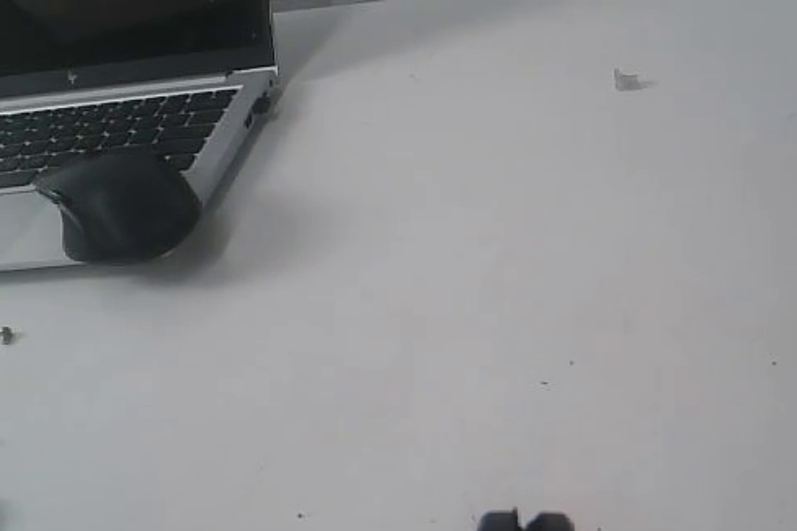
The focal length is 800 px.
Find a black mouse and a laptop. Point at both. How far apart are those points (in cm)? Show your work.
Black mouse: at (123, 206), depth: about 38.1 cm
Laptop: at (126, 98), depth: about 53.3 cm
Gap in the image plane: about 12.1 cm
Depth gap = 53.3 - 38.1 = 15.2 cm
Total distance = sqrt(gap in the image plane^2 + depth gap^2) = sqrt(12.1^2 + 15.2^2) = 19.4 cm
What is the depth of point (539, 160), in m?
0.442
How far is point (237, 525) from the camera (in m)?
0.278
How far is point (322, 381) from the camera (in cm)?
32.8
